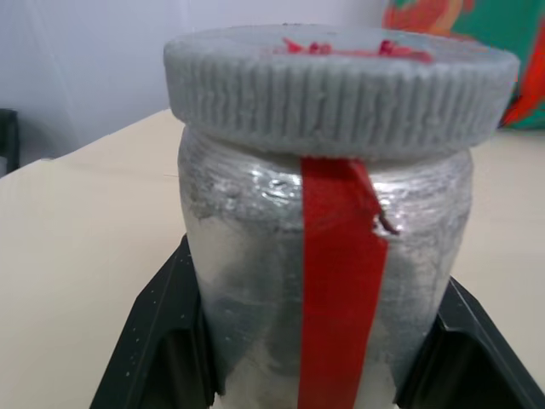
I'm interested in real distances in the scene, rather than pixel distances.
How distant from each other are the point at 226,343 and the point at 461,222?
4.6 centimetres

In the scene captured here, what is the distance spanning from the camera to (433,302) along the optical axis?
5.7cm

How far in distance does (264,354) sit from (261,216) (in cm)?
2.4

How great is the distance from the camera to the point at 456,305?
0.207 ft

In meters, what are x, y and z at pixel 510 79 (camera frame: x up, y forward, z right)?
(0.020, 0.053, 0.038)

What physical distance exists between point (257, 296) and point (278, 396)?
21mm

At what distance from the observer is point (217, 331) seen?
6.1 cm

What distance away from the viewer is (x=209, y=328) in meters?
0.062

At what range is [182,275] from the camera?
0.067m

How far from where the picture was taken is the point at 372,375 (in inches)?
2.29

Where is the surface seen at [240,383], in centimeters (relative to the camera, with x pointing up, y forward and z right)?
(-3.3, 6.3, -0.6)

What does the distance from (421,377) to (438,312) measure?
0.52 inches

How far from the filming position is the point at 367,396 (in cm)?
6.1

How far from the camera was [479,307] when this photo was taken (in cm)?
6.4
